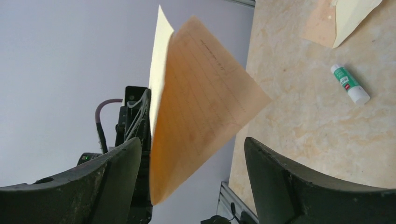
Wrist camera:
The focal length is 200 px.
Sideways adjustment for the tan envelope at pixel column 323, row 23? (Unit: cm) right 25.9
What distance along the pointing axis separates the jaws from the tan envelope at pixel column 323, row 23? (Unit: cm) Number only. 32.1
